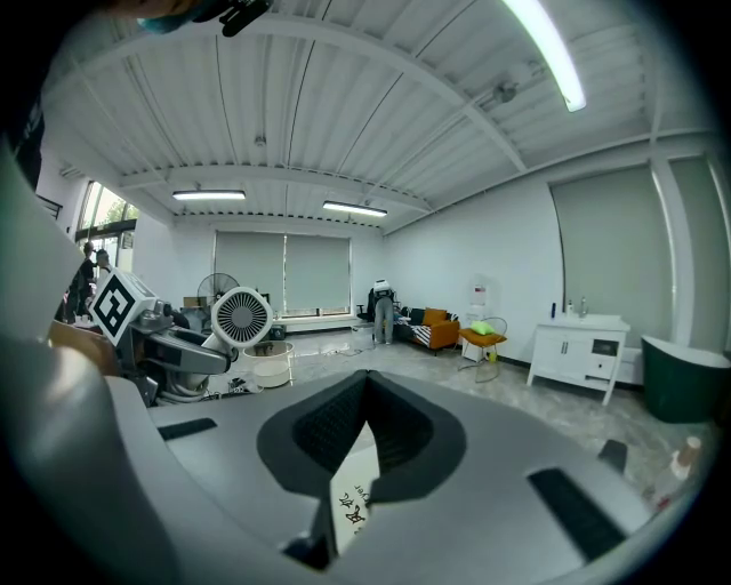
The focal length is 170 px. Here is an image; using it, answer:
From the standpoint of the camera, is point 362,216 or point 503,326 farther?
point 362,216

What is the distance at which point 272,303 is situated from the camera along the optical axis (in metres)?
3.827

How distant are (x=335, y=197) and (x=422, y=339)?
2997 mm

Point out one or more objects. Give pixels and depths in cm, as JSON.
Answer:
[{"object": "orange sofa", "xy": [436, 330], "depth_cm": 262.9}]

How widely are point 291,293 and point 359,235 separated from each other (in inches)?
92.10

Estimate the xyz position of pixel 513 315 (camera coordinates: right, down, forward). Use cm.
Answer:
(205.7, 38.4, 199.9)

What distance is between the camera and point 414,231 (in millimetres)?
3831

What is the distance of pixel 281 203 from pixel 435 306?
3.754m

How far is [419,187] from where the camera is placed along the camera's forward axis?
8.636 ft

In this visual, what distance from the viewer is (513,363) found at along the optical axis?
75.79 inches

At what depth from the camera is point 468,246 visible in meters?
2.637

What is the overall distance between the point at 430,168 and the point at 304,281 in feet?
11.673

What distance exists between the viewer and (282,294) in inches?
154.96

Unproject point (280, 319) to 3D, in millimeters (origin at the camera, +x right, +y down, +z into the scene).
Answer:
(-2094, 736, 3859)

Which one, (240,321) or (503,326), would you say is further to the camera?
(503,326)

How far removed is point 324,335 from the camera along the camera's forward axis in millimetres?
3913

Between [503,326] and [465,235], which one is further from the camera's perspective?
[465,235]

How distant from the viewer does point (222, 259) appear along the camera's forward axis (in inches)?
130.52
